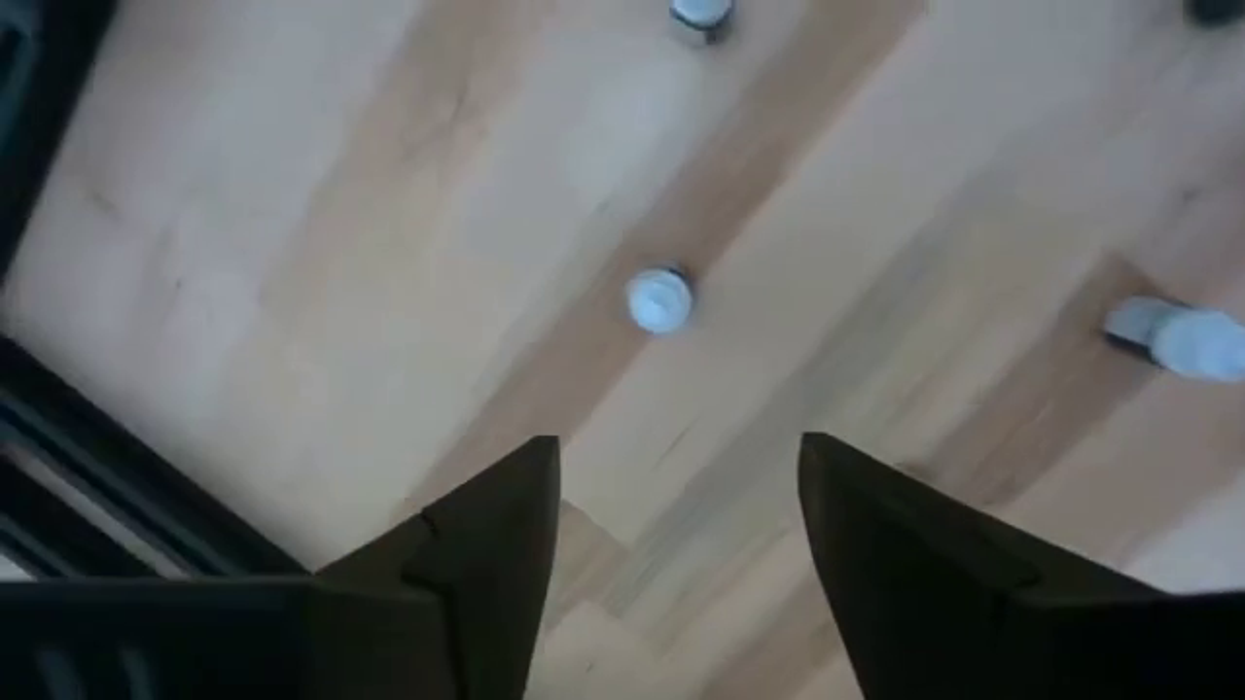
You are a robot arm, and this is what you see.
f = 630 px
Input: Distance of the white cap seen at (658, 290) from the lens?
Output: 193 millimetres
Input: how wide would u say the white cap seen at (658, 290) is
Output: 20 millimetres
